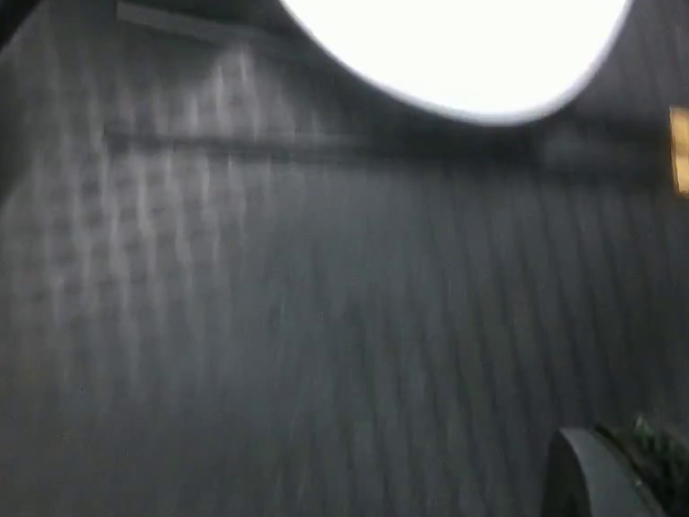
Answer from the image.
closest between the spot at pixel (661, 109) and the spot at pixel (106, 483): the spot at pixel (106, 483)
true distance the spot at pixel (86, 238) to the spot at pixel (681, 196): 21.5cm
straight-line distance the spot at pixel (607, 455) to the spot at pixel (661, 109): 24.0cm
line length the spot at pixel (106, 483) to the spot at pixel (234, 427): 4.3cm
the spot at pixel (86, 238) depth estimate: 26.4cm
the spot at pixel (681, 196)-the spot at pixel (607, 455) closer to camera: the spot at pixel (607, 455)
